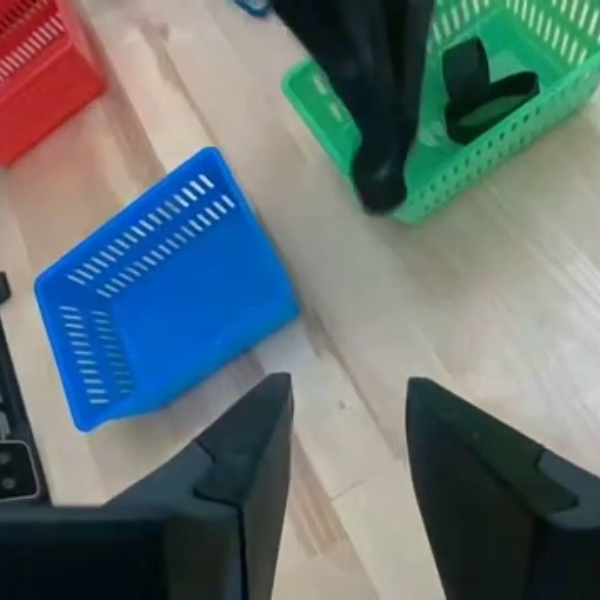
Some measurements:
what is distance of the green basket seen at (x=557, y=39) to the camera
11.8 in

In the eye-in-hand camera, how far vertically is the green basket seen at (x=557, y=39) from the gripper's approach line?
up 3.5 in

Left or right of the claw is the blue basket seen at (x=164, y=297)?
left

Which side would I find the green basket seen at (x=557, y=39) on relative to my fingers, left or right?
right

How far must you still advance to be level with the blue basket seen at (x=164, y=297)?
10.1 in

